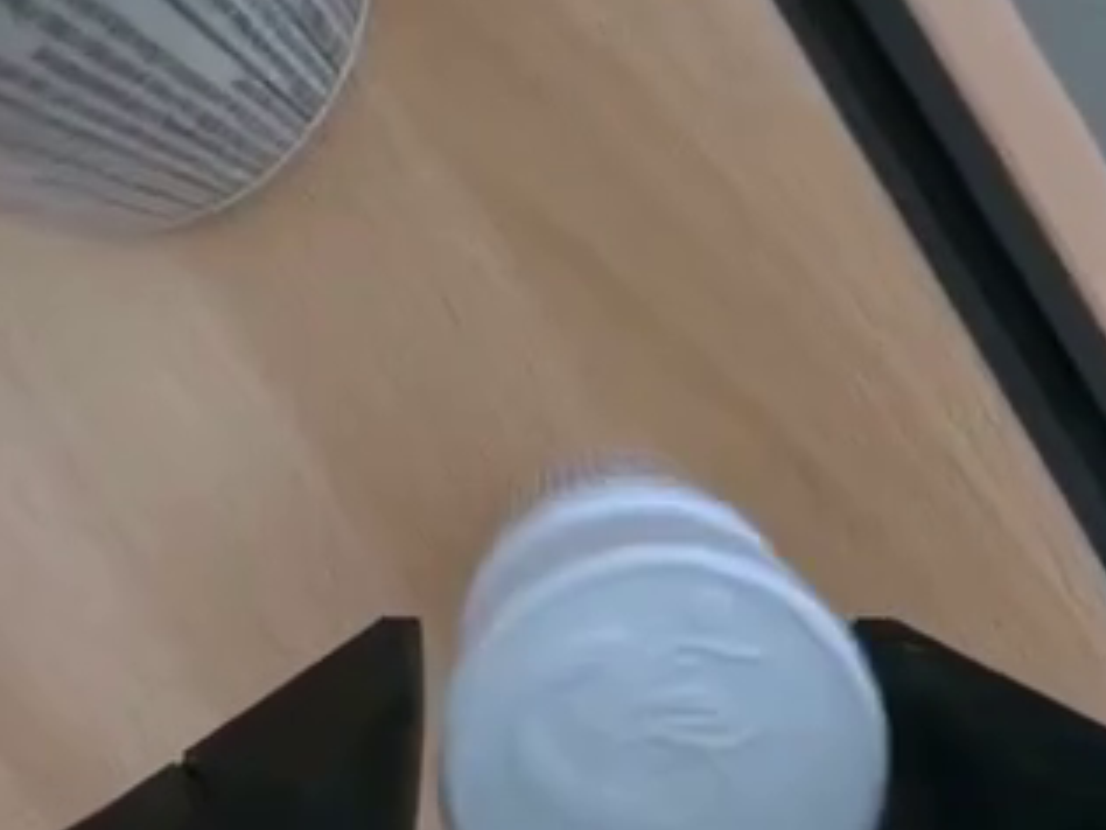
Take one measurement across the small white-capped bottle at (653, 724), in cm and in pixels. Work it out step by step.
Actual size ≈ 3.5 cm
Endpoints: (444, 706), (887, 746)
Apparent size = √((887 − 444)² + (746 − 706)²) = 445 px
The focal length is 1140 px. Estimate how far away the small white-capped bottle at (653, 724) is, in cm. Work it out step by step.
Distance = focal length × actual size / apparent size = 1140 × 3.5 / 445 = 9.0 cm
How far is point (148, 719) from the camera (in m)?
0.15
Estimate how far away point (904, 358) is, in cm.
14.7
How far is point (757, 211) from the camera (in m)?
0.14
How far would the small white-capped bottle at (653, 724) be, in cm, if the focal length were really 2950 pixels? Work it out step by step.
Distance = focal length × actual size / apparent size = 2950 × 3.5 / 445 = 23.2 cm
